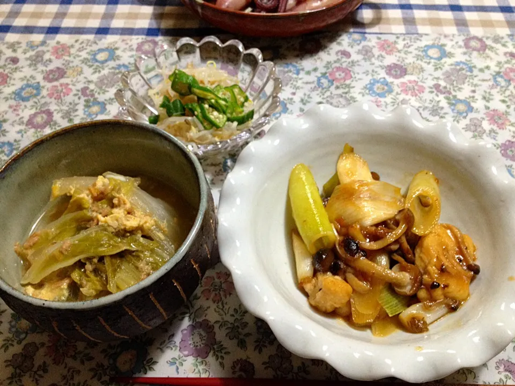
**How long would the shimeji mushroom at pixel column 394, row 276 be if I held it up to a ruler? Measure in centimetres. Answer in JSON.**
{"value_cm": 5.5}

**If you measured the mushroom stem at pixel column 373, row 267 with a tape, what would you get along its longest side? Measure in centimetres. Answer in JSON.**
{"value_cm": 4.7}

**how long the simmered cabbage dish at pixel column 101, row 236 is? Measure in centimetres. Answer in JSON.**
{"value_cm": 10.0}

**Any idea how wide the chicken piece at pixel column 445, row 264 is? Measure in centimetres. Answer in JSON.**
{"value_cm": 4.4}

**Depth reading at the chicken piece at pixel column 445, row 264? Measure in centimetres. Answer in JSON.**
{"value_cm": 32.9}

